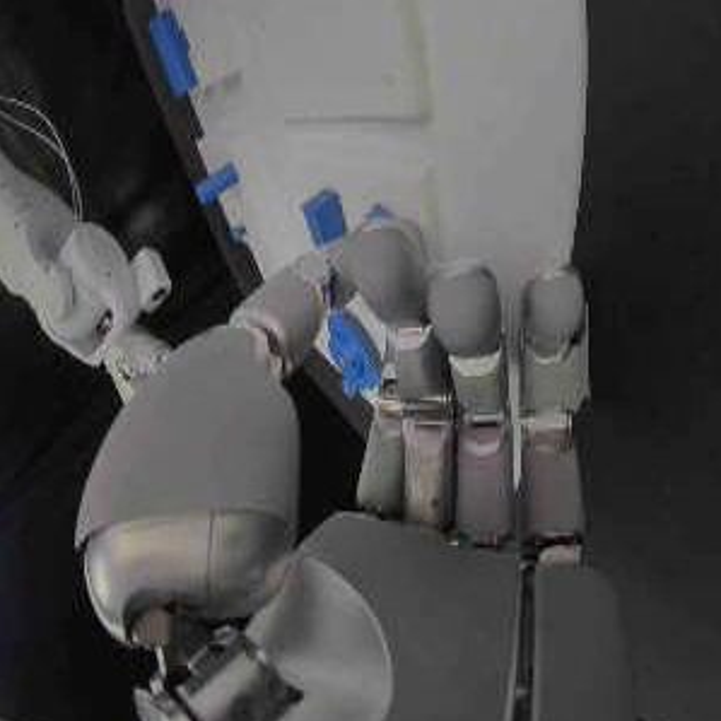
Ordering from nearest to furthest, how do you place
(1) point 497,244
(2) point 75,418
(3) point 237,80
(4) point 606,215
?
(4) point 606,215, (1) point 497,244, (3) point 237,80, (2) point 75,418

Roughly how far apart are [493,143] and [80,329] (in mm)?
387

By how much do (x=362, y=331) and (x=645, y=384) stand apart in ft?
0.58

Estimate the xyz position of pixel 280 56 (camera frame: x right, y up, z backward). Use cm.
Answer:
(-3.9, 11.9, -13.2)

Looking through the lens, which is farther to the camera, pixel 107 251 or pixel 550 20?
pixel 107 251

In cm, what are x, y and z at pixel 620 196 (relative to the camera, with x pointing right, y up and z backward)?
(7.3, 3.5, -7.0)

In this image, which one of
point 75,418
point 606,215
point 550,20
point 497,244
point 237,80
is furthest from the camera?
point 75,418

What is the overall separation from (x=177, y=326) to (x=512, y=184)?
63.14 inches

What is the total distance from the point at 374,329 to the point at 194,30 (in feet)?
0.76

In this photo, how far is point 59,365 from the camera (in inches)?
49.19

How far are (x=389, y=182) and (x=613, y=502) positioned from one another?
161 mm

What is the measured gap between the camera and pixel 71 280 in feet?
0.82

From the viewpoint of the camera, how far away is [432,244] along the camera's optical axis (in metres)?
0.13

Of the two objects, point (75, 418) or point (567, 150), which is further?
point (75, 418)

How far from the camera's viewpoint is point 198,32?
0.18 m

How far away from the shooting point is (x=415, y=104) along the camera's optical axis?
0.309ft

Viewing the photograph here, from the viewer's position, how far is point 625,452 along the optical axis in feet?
0.37

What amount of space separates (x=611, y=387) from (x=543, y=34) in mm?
99

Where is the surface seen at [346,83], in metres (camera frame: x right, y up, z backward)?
(-0.005, 0.087, -0.111)

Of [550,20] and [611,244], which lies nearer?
[550,20]

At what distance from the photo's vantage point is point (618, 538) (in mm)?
137

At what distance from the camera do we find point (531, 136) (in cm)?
7.9

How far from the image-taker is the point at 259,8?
12.1cm
